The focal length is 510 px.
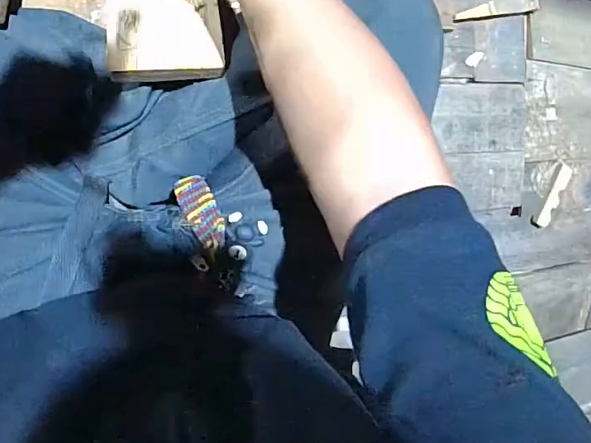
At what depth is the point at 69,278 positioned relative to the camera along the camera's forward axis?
1.324ft

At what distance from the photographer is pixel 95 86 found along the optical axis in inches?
18.23

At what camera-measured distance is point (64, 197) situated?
0.41 meters

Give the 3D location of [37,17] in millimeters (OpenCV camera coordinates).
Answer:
(-255, -212, 442)

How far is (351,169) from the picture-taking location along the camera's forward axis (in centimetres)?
29.8

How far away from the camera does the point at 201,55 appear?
1.435ft

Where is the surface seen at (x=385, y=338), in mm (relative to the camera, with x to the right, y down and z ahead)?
(49, 59, 257)

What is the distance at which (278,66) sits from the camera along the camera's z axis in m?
0.32

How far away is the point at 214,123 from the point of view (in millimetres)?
452

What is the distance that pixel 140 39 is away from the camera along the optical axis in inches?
16.88

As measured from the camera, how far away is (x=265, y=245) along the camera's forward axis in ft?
1.46
